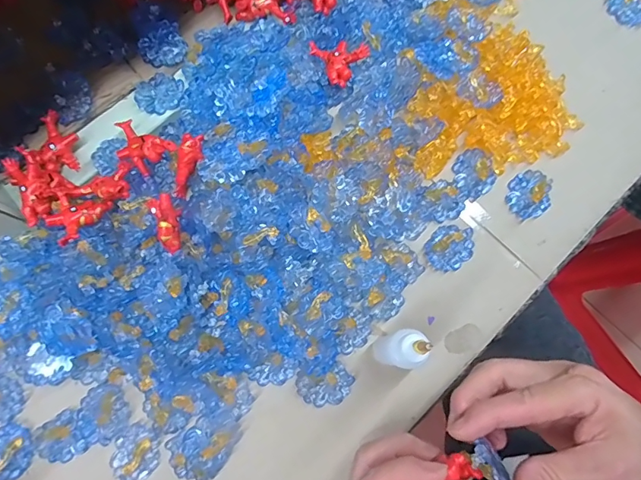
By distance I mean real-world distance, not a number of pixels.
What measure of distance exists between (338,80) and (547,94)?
16.4cm

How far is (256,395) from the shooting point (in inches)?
11.80

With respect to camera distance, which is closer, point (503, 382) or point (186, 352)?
point (503, 382)

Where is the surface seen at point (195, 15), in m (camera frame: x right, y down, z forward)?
(-0.104, -0.187, 0.362)

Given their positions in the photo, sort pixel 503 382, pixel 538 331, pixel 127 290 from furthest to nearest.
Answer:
pixel 538 331, pixel 127 290, pixel 503 382

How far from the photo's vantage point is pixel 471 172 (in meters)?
0.33

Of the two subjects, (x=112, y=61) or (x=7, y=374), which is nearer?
(x=7, y=374)

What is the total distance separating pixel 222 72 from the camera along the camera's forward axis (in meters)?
0.34

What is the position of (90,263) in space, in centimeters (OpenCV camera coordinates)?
(-15.9, 1.7, 30.0)

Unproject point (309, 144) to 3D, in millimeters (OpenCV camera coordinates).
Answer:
(-9, -75, 339)

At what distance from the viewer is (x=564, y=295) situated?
83.3 centimetres

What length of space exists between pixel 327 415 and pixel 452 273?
5.27 inches

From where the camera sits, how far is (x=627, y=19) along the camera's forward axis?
363mm

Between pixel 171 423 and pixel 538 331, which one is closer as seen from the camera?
pixel 171 423

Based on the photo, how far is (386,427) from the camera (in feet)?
0.96

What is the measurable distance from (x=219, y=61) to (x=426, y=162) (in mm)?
181

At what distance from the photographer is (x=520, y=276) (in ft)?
1.04

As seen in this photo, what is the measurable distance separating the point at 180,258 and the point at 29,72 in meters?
0.20

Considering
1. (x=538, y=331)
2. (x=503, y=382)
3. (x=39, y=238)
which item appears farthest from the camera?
(x=538, y=331)

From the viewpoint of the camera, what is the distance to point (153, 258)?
29.9cm

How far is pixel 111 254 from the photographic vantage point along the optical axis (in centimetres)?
31.0

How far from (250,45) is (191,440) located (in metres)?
0.29

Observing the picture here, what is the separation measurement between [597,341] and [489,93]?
712 mm
